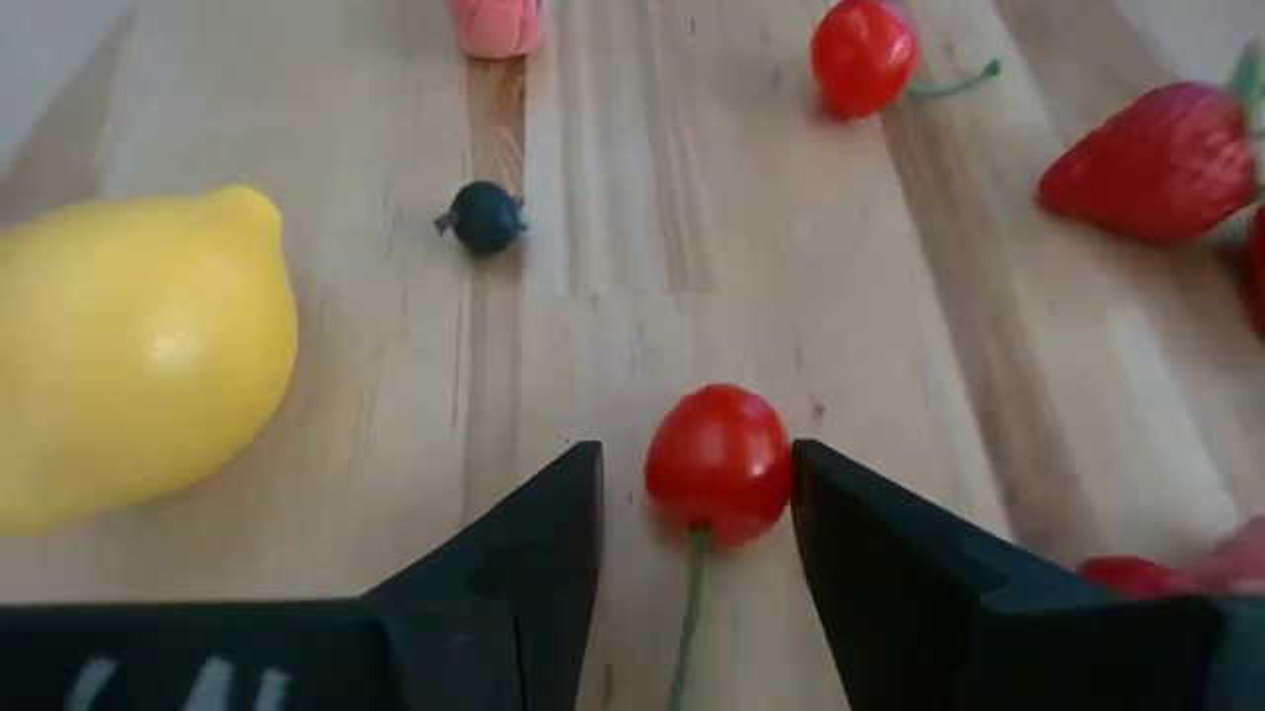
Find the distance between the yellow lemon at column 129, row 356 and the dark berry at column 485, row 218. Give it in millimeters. 64 mm
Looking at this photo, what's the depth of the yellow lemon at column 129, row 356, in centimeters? About 8.9 cm.
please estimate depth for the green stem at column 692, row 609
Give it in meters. The green stem at column 692, row 609 sits about 0.105 m away.
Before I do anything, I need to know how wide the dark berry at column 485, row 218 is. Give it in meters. Close to 0.014 m.
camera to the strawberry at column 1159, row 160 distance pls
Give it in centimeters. Estimated at 12.7 cm.
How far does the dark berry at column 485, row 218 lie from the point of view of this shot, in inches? The dark berry at column 485, row 218 sits about 5.1 in away.
